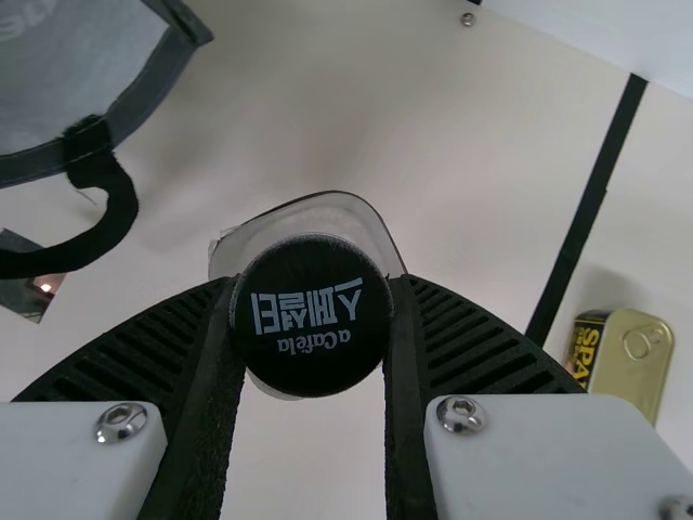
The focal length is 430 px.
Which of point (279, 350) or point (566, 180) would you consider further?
point (566, 180)

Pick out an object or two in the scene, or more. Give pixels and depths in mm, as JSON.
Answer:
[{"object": "cap", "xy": [312, 313], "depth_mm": 96}]

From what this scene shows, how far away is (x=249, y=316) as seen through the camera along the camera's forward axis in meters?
0.096

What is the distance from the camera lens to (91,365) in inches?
3.17

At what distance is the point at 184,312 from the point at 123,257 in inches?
12.21

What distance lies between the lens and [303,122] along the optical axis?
38.5cm

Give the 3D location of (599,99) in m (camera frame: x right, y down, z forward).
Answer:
(0.236, -0.150, 0.394)

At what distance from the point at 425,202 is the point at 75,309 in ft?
1.043

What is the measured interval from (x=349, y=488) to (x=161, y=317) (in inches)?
12.36

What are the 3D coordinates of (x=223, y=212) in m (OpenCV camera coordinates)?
(-0.109, -0.041, 0.374)

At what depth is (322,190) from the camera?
14.93 inches

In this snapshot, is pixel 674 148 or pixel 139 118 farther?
pixel 674 148

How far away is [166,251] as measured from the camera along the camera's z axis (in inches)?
14.54

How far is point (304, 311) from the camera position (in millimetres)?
96

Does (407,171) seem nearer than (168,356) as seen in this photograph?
No

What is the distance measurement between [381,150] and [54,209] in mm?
294

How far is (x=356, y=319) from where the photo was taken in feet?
0.317

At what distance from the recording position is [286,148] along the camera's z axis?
1.253 ft
